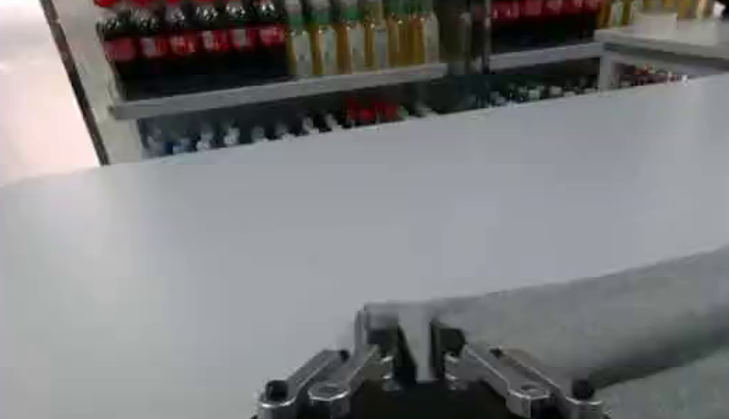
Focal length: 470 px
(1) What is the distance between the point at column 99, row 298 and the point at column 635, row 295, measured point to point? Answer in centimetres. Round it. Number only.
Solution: 31
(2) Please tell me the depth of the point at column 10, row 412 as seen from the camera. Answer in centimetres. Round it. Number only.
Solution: 21
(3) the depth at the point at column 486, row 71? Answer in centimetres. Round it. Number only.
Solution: 126
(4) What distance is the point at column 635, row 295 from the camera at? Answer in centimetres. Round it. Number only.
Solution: 24
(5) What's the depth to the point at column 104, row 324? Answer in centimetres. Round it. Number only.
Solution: 27
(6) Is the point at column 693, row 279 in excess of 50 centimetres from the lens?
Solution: No.
